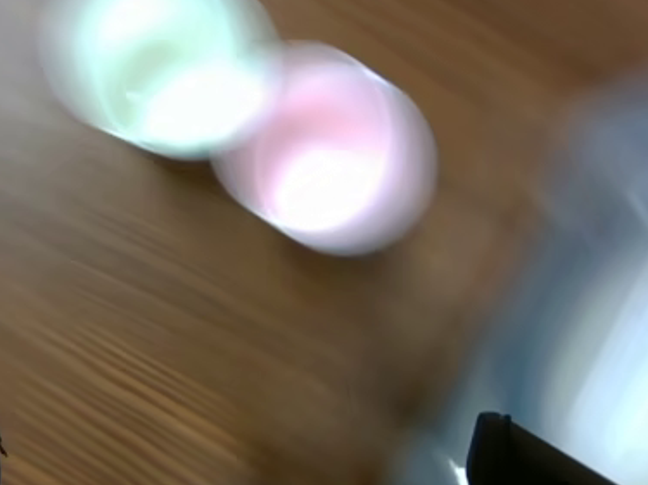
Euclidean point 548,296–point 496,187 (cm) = 7.3
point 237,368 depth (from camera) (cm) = 31.5
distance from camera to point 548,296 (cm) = 35.8
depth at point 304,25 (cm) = 31.8
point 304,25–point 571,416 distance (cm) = 28.1
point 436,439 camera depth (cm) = 34.4
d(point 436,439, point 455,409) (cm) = 2.1
